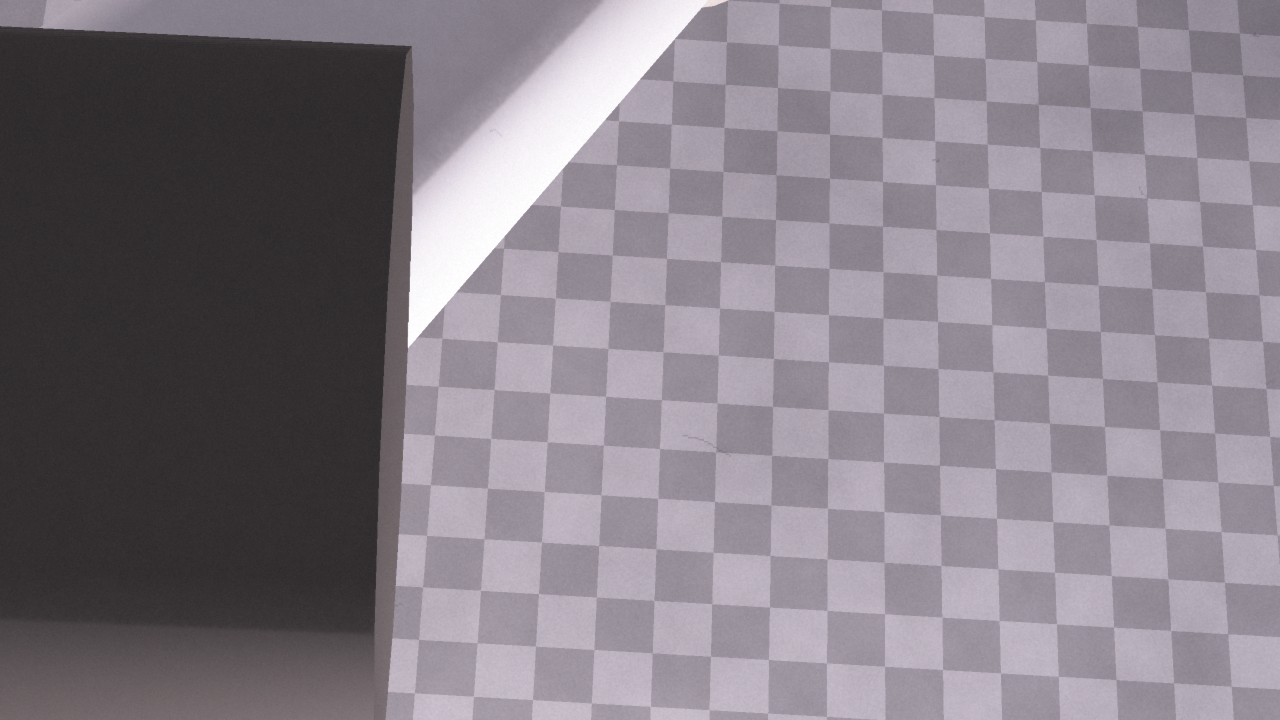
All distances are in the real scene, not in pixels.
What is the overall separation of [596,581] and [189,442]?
0.660 metres

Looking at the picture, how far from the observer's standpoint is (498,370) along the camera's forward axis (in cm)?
92.5

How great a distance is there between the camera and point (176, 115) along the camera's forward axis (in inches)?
9.60

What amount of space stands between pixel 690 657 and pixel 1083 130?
0.219m

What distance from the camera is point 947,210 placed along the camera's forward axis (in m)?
0.962

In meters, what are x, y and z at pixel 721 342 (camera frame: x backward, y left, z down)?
(-0.934, -0.024, -0.005)

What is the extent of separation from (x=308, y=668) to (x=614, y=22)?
0.137 m

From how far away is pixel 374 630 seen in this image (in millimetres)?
240

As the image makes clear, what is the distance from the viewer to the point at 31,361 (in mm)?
234

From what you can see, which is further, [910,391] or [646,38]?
[910,391]

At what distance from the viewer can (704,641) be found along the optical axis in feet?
2.903

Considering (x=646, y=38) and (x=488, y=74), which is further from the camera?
(x=646, y=38)

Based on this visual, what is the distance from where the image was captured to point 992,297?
3.109ft

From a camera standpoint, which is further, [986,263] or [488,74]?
[986,263]

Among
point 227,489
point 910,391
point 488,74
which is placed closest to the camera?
point 227,489

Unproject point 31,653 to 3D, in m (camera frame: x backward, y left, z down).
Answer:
(-0.242, 0.046, 0.022)

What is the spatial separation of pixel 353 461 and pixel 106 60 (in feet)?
0.132

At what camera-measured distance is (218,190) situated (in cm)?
23.9

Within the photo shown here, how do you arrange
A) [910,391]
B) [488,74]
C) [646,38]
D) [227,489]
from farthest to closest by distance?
1. [910,391]
2. [646,38]
3. [488,74]
4. [227,489]

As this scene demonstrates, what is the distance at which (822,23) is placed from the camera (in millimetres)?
995

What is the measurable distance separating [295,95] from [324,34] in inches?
1.91

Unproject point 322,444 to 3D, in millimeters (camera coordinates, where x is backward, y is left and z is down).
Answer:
(-235, 23, 6)

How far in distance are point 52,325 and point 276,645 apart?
29 millimetres
